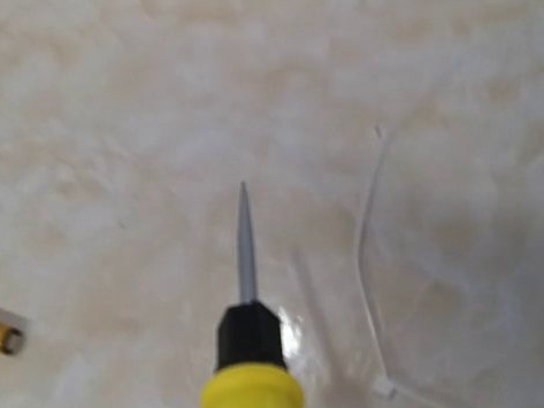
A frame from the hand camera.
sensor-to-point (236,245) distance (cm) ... 19.5
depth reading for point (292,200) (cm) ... 19.7
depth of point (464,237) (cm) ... 18.0
